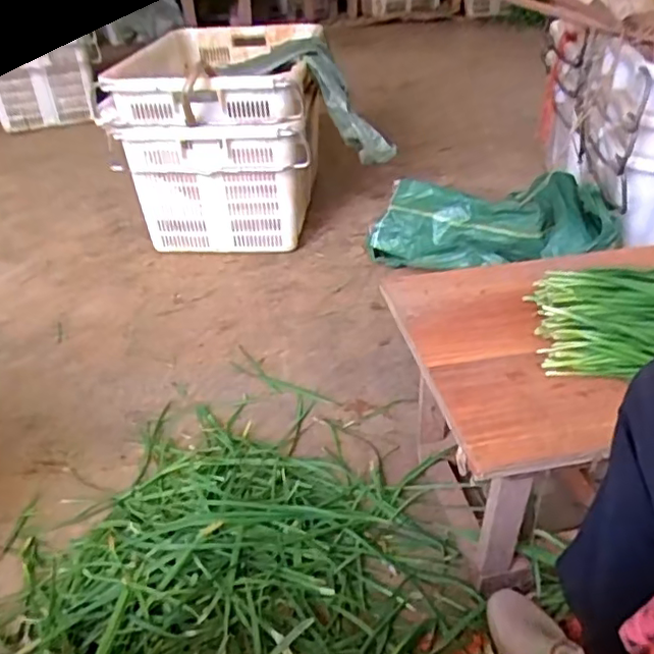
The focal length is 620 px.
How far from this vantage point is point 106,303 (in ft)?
4.619

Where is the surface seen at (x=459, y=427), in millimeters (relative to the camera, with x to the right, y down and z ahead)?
(142, 107, 658)

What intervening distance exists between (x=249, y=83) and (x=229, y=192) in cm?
26.2

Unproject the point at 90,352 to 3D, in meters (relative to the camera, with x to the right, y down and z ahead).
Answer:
(-0.491, 0.054, 1.278)

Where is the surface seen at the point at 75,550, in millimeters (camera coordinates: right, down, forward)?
(-349, 311, 857)

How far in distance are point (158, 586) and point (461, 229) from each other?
0.948m

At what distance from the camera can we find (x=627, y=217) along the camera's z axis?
3.704ft

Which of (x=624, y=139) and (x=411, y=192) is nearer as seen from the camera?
(x=624, y=139)

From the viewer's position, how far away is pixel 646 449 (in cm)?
49.7

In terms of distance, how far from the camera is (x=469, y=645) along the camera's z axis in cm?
76.2

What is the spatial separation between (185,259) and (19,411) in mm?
559

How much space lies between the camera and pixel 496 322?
80.5 cm

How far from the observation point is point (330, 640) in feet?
2.468

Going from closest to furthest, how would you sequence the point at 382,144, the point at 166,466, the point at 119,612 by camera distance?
the point at 119,612, the point at 166,466, the point at 382,144

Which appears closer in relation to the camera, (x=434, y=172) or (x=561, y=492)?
(x=561, y=492)

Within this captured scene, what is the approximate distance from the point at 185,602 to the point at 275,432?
373 millimetres

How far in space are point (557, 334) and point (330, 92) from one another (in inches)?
36.94

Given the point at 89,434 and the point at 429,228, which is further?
the point at 429,228

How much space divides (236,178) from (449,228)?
50.0 cm

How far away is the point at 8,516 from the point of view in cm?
94.5

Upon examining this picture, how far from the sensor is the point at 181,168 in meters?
1.409

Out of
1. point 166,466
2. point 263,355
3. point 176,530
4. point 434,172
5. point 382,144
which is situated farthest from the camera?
point 434,172

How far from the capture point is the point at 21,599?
82.6cm
